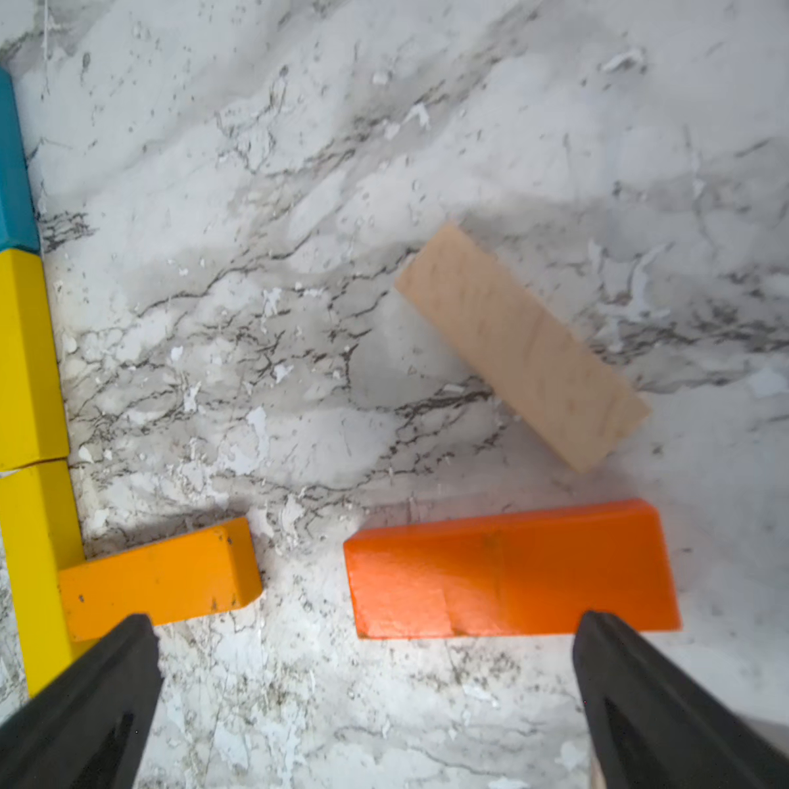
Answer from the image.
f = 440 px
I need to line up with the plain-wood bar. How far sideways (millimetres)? 45 mm right
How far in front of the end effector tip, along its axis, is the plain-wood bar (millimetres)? about 55 mm
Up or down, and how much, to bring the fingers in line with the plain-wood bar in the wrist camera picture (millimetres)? 42 mm up
